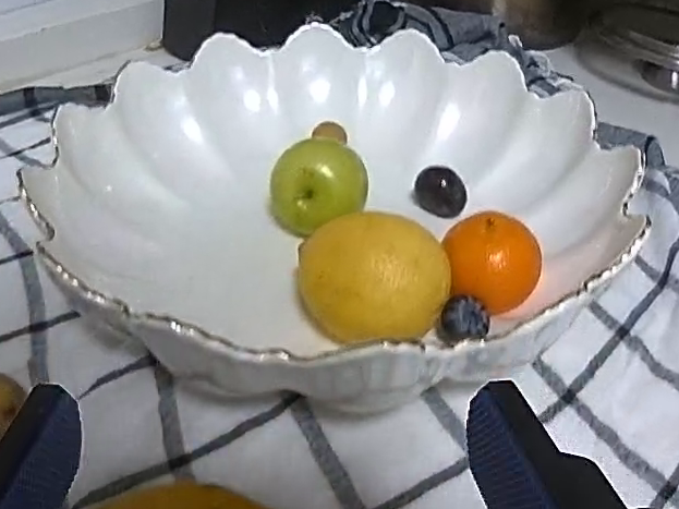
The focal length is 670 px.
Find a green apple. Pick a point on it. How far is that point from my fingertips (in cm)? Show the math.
Where the fingertips would meet: at (277, 397), depth ≈ 12.9 cm
Green apple: at (318, 185), depth ≈ 31.9 cm
Forward = object depth − fingertip depth = 31.9 − 12.9 = 19.0 cm
Right of the fingertips ≈ 2.1 cm
Down from the fingertips ≈ -4.9 cm
Straight-line distance = √(forward² + right² + down²) = √(19.0² + 2.1² + (-4.9)²) = 19.7 cm
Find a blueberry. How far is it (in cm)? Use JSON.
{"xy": [462, 316], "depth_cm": 26.3}
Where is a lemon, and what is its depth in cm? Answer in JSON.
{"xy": [375, 278], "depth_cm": 24.6}
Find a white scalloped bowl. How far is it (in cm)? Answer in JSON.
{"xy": [155, 216], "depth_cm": 35.2}
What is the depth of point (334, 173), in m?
0.319
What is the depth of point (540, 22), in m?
0.563
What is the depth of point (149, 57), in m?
0.584
